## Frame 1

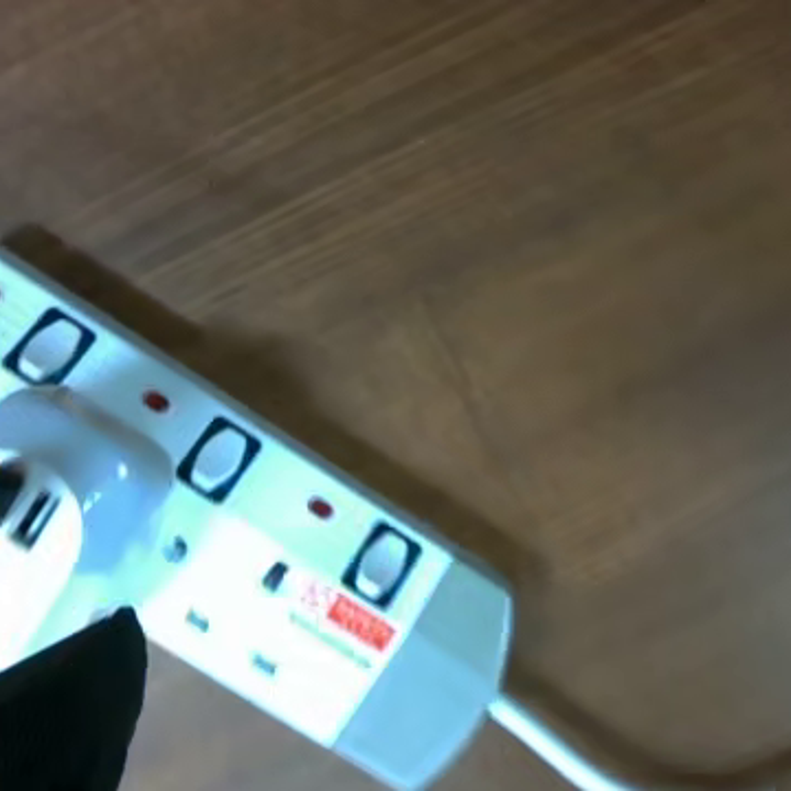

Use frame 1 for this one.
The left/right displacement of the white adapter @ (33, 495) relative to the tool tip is 10.2 centimeters to the left.
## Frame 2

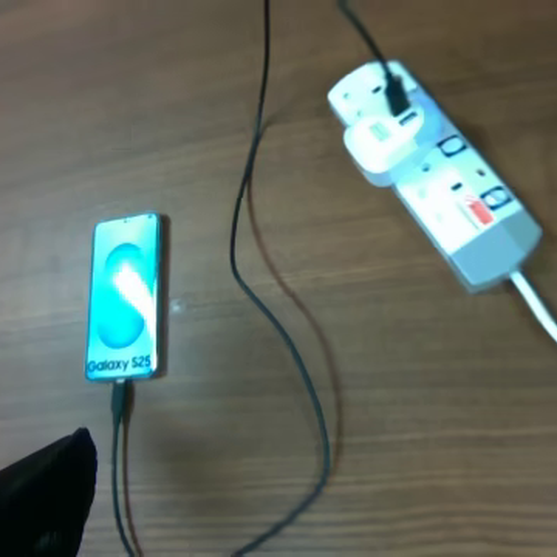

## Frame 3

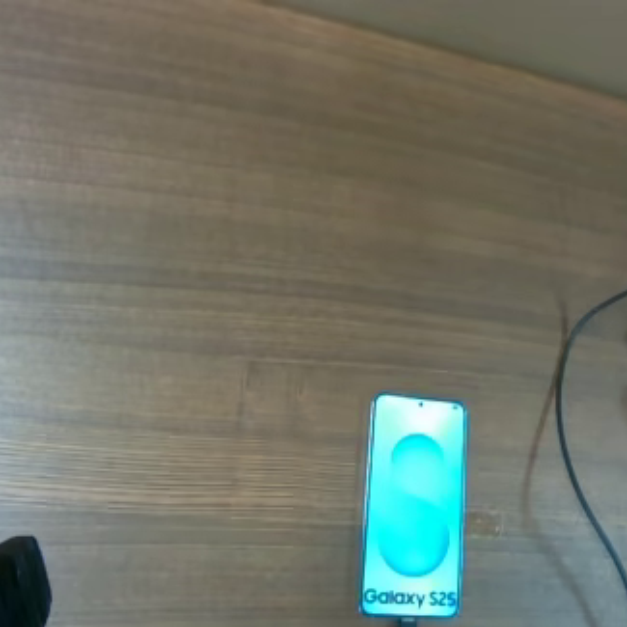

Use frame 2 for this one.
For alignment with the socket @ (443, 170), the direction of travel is right.
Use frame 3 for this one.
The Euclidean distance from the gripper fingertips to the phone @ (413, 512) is 33.7 centimeters.
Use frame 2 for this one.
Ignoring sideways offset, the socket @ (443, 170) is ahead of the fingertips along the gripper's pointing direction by 30.4 centimeters.
